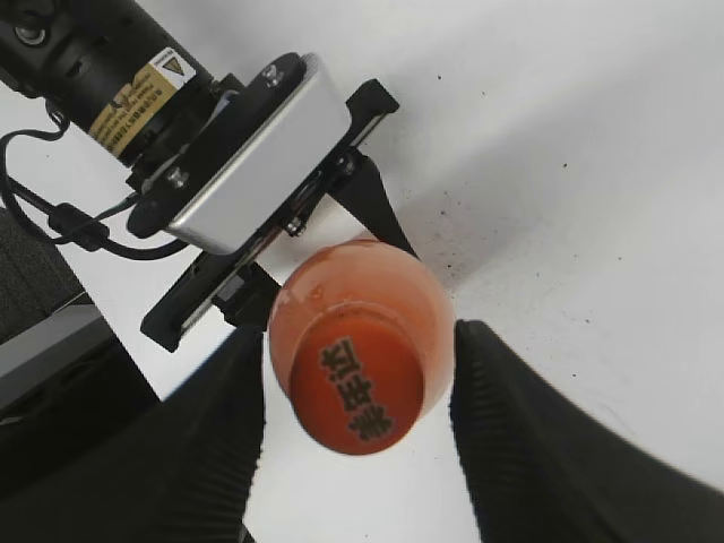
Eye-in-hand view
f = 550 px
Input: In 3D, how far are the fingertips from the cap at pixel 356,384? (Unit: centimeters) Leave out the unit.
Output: 0.5
